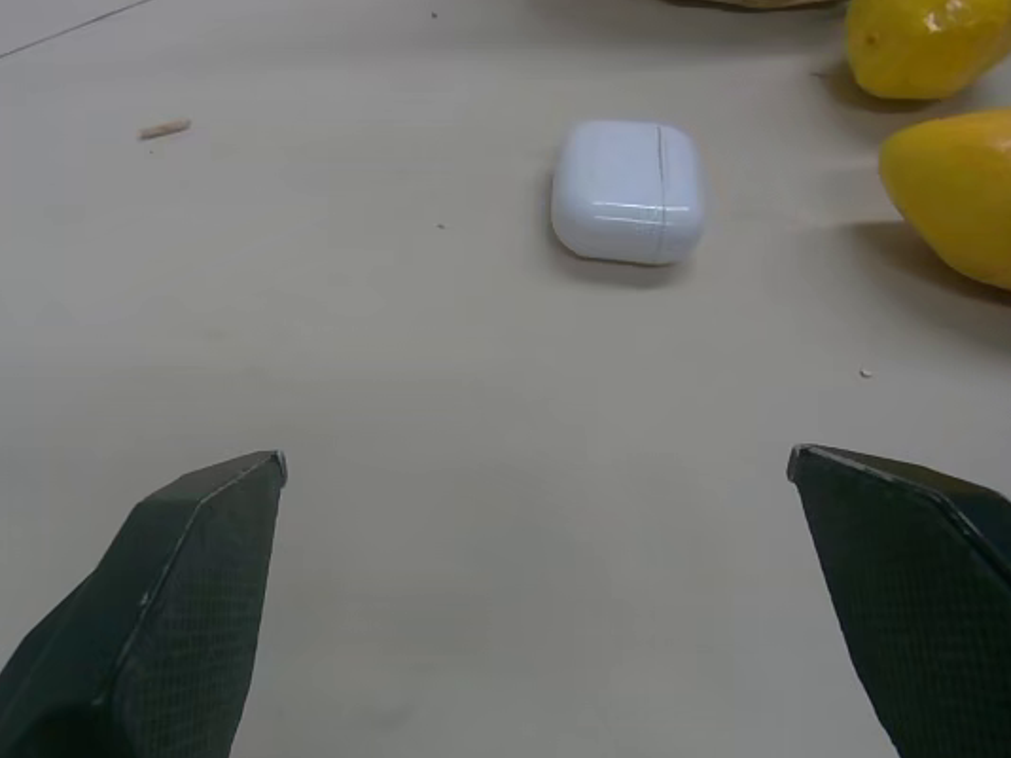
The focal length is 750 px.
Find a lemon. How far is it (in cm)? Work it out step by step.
Pixel: (974, 179)
Edges: (969, 114), (969, 277)
Span in pixels = 277 - 114 = 163 px
Physical span ~ 4.5 cm
Depth = focal length * physical span / span in pixels = 750 * 4.5 / 163 = 20.7 cm
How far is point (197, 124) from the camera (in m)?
0.258
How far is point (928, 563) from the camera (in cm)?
7.3
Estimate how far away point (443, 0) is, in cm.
30.2
